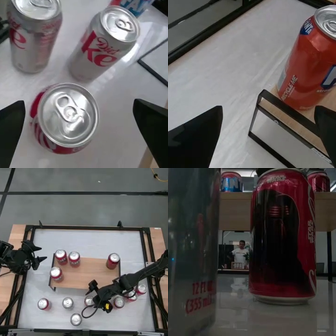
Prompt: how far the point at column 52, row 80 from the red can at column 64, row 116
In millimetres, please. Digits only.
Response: 151

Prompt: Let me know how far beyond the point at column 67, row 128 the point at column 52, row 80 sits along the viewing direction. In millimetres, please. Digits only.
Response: 143

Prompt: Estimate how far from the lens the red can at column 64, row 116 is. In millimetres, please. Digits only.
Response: 128

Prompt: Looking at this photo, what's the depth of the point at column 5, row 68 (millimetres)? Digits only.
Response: 246

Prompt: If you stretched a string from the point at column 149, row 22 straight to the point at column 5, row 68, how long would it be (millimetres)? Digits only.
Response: 386

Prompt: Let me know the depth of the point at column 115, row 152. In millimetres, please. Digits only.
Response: 265

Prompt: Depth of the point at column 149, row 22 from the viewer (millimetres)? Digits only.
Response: 437

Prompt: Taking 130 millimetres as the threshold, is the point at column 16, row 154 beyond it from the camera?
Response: yes

